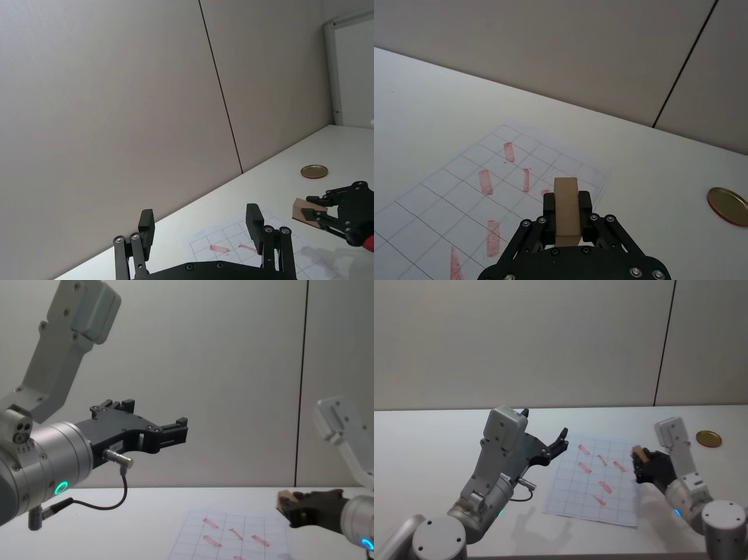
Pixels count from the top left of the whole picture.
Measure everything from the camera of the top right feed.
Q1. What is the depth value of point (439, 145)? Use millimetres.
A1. Around 355 millimetres

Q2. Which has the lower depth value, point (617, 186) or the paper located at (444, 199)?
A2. The paper located at (444, 199)

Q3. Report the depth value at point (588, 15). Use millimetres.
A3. Around 421 millimetres

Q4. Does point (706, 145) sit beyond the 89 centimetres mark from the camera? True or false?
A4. False

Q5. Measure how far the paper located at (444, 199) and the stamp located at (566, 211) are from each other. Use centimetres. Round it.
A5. Around 21 centimetres

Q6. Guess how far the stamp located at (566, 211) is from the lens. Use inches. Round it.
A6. Around 6 inches

